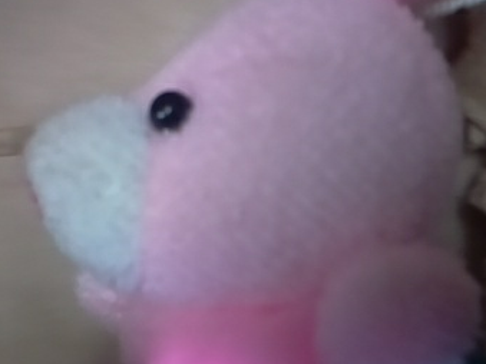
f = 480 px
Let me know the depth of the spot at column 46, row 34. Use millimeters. 85 millimeters
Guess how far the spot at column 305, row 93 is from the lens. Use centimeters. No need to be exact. 6 centimeters
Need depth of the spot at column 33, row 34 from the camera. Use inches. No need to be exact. 3 inches
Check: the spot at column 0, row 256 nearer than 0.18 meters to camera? yes
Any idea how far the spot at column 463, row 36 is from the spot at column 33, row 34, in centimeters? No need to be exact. 7 centimeters
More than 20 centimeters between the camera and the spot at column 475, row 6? no
